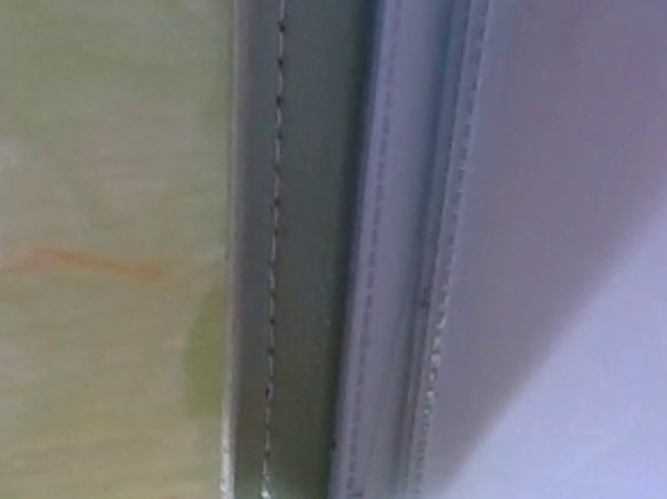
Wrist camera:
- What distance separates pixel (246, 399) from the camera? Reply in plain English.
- It's roughly 9.3 cm from the lens.
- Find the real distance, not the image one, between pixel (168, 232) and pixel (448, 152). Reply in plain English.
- Roughly 2.7 cm.
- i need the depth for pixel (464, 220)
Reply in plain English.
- About 8.8 cm from the camera.
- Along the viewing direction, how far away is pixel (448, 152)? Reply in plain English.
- I'd say 8.4 cm.
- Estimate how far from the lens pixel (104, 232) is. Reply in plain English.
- Roughly 8.1 cm.
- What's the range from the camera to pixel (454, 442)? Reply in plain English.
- Depth: 9.8 cm.
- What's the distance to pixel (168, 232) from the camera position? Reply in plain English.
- Maybe 8.3 cm.
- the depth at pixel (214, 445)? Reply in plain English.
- 9.5 cm or so.
